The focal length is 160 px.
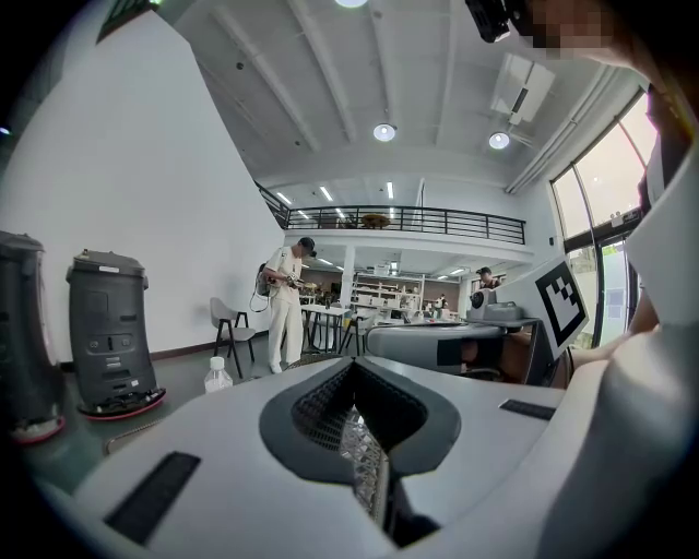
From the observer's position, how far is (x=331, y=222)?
5.092 meters

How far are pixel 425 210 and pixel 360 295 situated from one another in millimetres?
3014

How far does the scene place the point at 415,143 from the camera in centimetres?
416.2

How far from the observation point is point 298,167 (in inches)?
212.61

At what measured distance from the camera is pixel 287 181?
18.489 ft

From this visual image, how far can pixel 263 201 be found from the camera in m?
2.419

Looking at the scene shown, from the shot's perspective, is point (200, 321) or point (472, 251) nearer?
point (200, 321)

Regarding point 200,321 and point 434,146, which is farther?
point 434,146

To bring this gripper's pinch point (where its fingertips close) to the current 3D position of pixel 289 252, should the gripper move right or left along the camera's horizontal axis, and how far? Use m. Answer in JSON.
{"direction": "left", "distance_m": 0.691}

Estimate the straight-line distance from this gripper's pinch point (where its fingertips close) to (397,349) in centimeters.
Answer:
3.0

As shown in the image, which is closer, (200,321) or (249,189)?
(200,321)

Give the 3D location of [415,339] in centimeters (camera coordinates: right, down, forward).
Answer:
(4.9, 4.6, 11.5)

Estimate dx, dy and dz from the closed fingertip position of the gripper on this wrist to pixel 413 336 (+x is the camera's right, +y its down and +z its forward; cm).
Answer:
(4.0, -0.9, 0.6)

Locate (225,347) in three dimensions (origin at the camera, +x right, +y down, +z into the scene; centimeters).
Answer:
(-176.5, 98.6, 191.6)

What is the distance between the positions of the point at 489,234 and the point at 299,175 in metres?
6.664

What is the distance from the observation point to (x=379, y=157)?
4600 mm

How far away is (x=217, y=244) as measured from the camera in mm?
1763

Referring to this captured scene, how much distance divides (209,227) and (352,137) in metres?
5.208

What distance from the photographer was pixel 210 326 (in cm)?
174.6

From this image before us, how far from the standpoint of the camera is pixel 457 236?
12.391 ft

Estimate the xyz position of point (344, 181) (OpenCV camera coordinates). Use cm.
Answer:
(-22.5, -389.9, 609.7)

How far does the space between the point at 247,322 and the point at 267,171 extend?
6687 millimetres

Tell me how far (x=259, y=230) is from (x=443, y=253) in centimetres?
435.6

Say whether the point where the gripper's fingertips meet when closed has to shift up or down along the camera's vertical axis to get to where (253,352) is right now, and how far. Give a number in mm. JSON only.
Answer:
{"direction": "down", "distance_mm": 993}

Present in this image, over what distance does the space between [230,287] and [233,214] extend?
40.39 inches

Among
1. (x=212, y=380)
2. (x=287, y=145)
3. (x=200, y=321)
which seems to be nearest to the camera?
(x=212, y=380)

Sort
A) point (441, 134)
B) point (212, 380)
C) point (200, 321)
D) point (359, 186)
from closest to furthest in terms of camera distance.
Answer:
1. point (212, 380)
2. point (200, 321)
3. point (441, 134)
4. point (359, 186)
